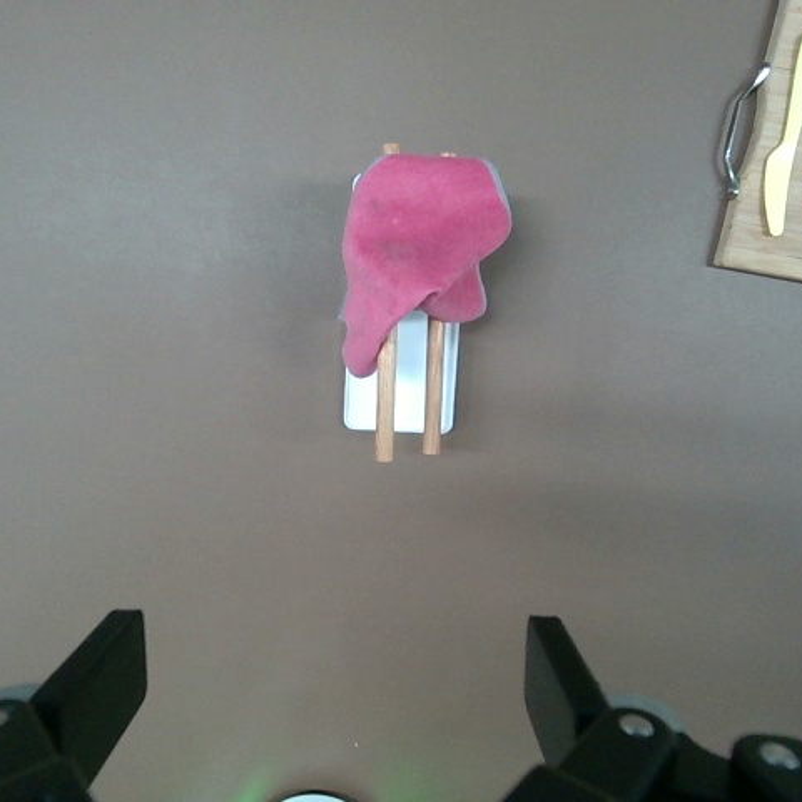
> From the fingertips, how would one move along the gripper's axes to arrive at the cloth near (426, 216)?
46 mm to the right / 176 mm up / 332 mm forward
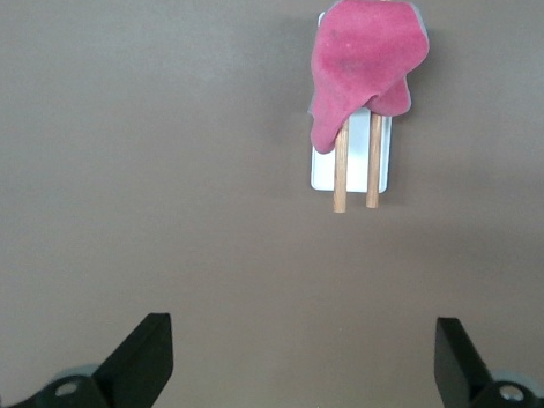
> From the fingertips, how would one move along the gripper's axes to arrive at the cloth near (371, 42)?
51 mm to the right / 174 mm up / 328 mm forward
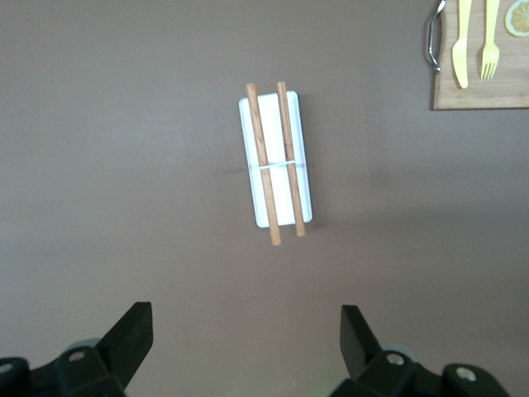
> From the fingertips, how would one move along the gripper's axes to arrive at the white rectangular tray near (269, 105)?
13 mm to the right / 193 mm up / 403 mm forward
